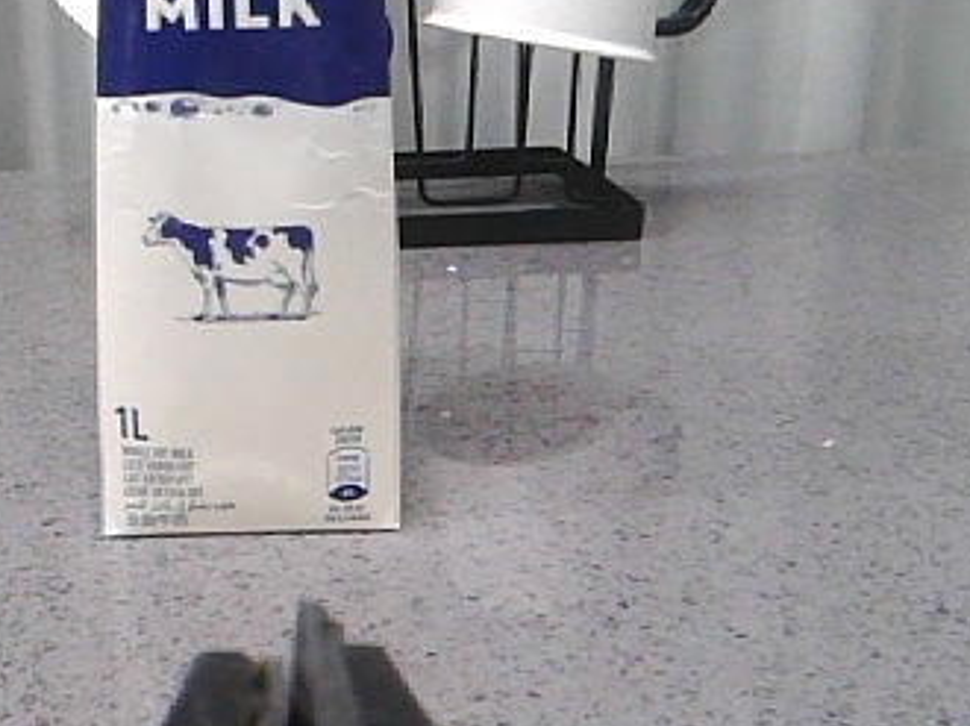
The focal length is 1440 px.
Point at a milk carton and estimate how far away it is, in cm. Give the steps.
Position in the image: (245, 183)
Endpoints: (96, 155), (393, 147)
Size in the image = √((393 − 96)² + (155 − 147)²) = 297 px
Actual size ≈ 6.5 cm
Depth = focal length × actual size ÷ size in the image = 1440 × 6.5 ÷ 297 = 31.5 cm
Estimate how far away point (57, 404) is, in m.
0.447
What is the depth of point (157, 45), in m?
0.305
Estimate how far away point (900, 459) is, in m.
0.398
